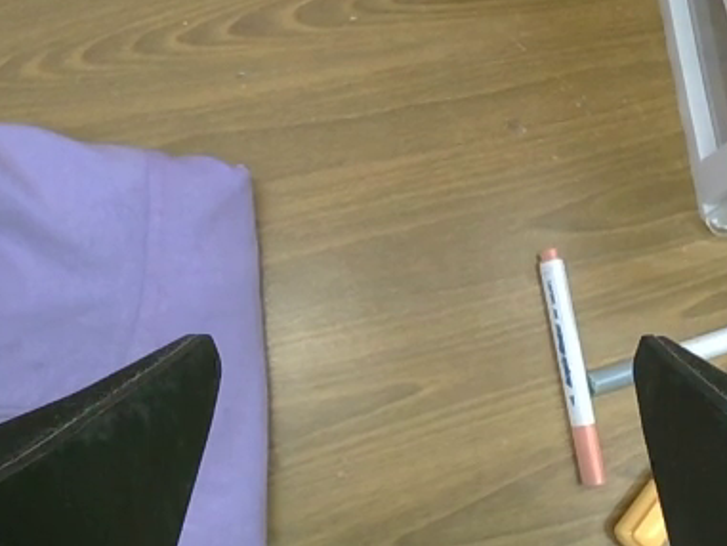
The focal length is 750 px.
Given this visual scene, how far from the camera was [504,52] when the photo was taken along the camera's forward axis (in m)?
0.417

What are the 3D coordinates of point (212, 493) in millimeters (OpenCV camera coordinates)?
(-65, 96, 339)

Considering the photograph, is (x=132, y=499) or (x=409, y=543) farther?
(x=409, y=543)

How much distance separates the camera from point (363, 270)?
1.284 ft

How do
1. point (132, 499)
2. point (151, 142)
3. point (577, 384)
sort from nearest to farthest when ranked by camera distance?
point (132, 499) < point (577, 384) < point (151, 142)

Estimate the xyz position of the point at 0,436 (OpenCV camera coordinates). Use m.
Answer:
(-0.045, 0.020, 0.100)

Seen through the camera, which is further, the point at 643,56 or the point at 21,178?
the point at 643,56

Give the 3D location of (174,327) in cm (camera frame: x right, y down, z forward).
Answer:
(-8.4, 2.4, 34.9)

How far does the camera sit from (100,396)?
0.376 ft

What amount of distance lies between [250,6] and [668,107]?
0.799 ft

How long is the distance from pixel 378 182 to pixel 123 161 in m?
0.126

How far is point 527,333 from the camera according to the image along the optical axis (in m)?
0.386

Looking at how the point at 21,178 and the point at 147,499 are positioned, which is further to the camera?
the point at 21,178

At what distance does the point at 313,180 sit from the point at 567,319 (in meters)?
0.152

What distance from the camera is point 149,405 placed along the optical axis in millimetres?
123

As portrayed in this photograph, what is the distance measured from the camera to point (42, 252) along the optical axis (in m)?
0.350

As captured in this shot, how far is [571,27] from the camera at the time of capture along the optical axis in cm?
42.1

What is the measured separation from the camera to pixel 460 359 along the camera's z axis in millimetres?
383

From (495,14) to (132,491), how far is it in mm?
371

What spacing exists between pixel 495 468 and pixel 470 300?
8.6 cm

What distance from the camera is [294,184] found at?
1.310 feet

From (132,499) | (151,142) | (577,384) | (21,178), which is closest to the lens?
(132,499)

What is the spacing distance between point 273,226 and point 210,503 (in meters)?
0.139
